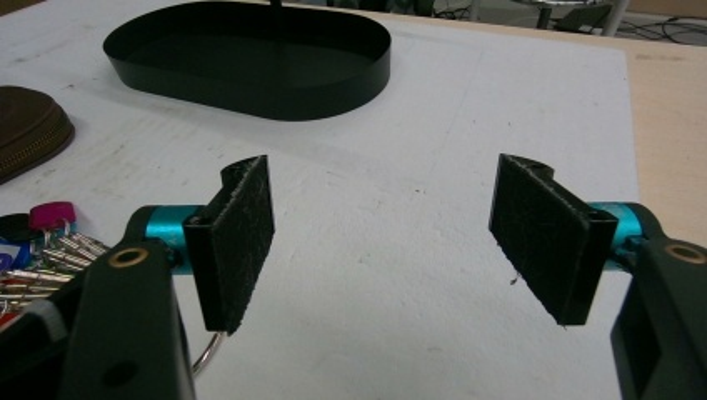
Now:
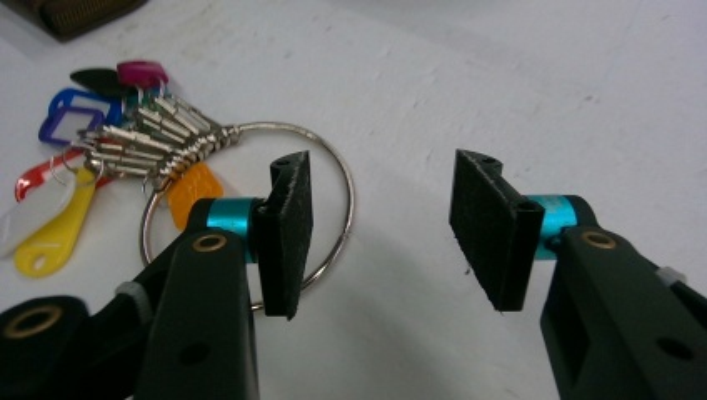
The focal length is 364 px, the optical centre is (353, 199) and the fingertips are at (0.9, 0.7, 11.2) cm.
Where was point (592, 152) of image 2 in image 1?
[418, 234]
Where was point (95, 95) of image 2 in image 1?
[7, 241]
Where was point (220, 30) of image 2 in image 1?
[129, 167]
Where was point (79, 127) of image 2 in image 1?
out of view
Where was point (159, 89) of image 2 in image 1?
[64, 229]
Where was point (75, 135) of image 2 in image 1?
out of view
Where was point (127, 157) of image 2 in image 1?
[30, 293]
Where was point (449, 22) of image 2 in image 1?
[317, 141]
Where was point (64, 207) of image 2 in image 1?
out of view
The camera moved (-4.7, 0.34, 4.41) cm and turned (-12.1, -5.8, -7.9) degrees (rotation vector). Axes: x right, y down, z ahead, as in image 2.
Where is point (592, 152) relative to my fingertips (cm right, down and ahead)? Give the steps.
In image 1: (418, 234)
Lens distortion: small
Corrected for the turn = (418, 234) rotated by (12.1, 5.8, 7.9) degrees = (457, 168)
Parallax in x = 457 − 592 = -135 px
Pixels from centre = 457 − 353 = 104 px
Depth = (focal length × move right − pixels from centre × move ahead) ÷ parallax = (364 × (-4.7) − 104 × 4.41) ÷ (-135) = (-1710.8 − 458.64) ÷ (-135) = -2169.44 ÷ (-135) = 16.1 cm
Right of the camera = (x − centre x) × depth ÷ focal length = (592 − 353) × 16.1 ÷ 364 = 10.6 cm
Down from the camera = (y − centre y) × depth ÷ focal length = (152 − 199) × 16.1 ÷ 364 = -2.1 cm
Offset = (right, down, depth) − fingertips = (10.6, -2.1, 16.1) − (0.9, 0.7, 11.2) = (9.7, -2.8, 4.9) cm
Between the fingers? no
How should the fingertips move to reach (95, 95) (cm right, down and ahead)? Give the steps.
In image 1: (7, 241)
Lens distortion: small
Corrected for the turn = (7, 241) rotated by (12.1, 5.8, 7.9) degrees = (71, 122)
Parallax in y = 122 − 95 = 27 px
Pixels from centre = 122 − 199 = -77 px
Depth = (focal length × move down − pixels from centre × move ahead) ÷ parallax = (364 × 0.34 − (-77) × 4.41) ÷ 27 = (123.76 − (-339.57)) ÷ 27 = 463.33 ÷ 27 = 17.2 cm
Right of the camera = (x − centre x) × depth ÷ focal length = (95 − 353) × 17.2 ÷ 364 = -12.2 cm
Down from the camera = (y − centre y) × depth ÷ focal length = (95 − 199) × 17.2 ÷ 364 = -4.9 cm
Offset = (right, down, depth) − fingertips = (-12.2, -4.9, 17.2) − (0.9, 0.7, 11.2) = (-13.1, -5.6, 6.0) cm
Between the fingers? no
